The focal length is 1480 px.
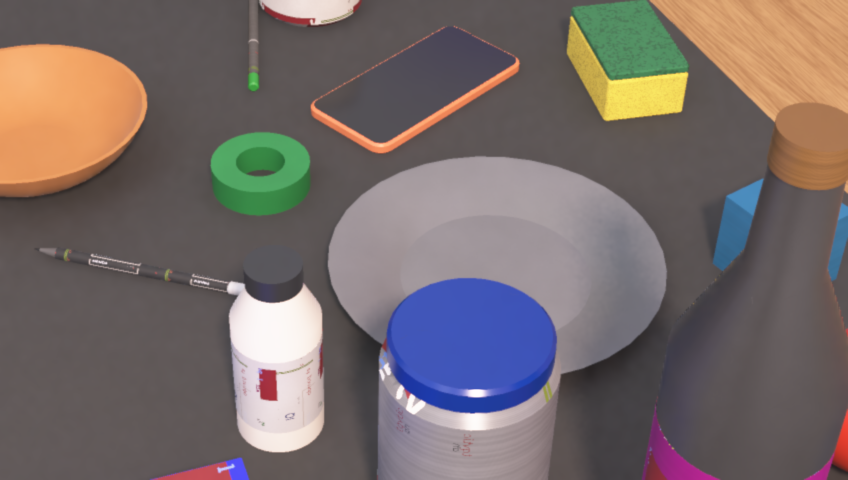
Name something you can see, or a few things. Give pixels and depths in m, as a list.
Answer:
- sponge (627, 60): 1.030 m
- phone (414, 89): 1.053 m

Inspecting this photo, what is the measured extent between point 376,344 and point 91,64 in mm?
313

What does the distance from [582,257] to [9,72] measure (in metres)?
0.417

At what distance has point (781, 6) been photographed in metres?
2.779

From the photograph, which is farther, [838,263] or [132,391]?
[838,263]

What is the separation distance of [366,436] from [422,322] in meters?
0.147

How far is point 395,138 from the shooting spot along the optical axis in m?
1.008

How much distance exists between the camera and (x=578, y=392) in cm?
84.1

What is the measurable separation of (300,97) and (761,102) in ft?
5.342

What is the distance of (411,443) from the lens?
2.237 ft

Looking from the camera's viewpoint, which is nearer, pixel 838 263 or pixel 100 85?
pixel 838 263

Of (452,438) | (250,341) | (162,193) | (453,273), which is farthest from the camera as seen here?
(162,193)

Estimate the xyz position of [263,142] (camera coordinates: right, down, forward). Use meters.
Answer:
(-0.106, -0.065, 0.982)

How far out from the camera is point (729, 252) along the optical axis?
2.993ft

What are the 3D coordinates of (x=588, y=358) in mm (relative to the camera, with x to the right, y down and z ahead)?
(93, 67, 838)

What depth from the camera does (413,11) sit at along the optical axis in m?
1.149

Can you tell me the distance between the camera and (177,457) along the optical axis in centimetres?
79.6

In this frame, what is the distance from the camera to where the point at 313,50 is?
1.103 meters
